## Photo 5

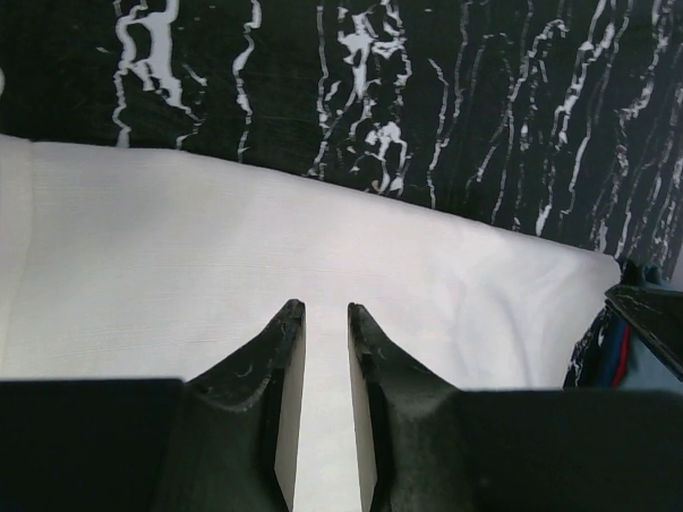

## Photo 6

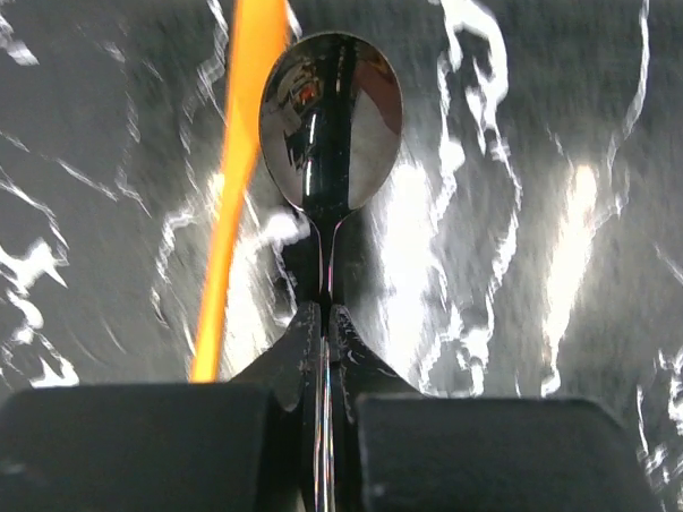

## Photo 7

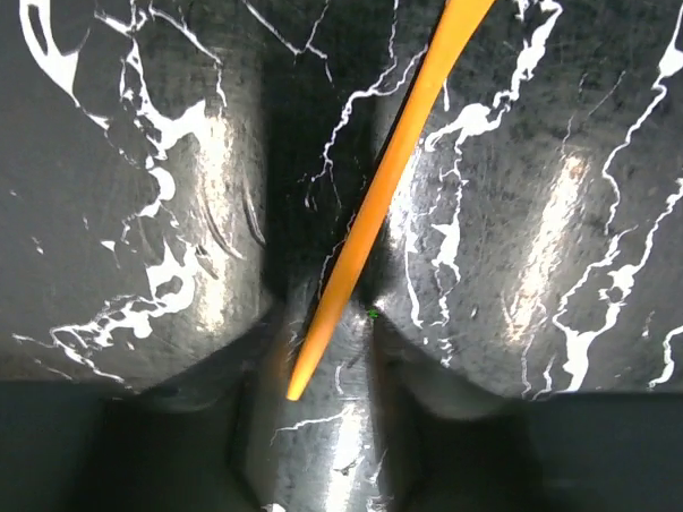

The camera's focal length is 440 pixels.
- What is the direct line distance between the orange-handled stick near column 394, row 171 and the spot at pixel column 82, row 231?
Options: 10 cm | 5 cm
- 10 cm
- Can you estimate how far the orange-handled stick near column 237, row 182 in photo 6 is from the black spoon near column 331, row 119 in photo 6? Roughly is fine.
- 4 cm
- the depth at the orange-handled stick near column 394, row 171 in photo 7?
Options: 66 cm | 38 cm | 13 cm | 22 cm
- 13 cm
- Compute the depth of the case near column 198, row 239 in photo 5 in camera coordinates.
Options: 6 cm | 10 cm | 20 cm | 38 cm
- 20 cm
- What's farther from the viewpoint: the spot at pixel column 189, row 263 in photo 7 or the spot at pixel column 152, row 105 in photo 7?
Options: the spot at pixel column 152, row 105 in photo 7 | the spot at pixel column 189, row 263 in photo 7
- the spot at pixel column 189, row 263 in photo 7
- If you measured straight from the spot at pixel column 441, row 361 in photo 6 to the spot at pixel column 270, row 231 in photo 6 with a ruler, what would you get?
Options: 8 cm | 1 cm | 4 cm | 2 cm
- 8 cm
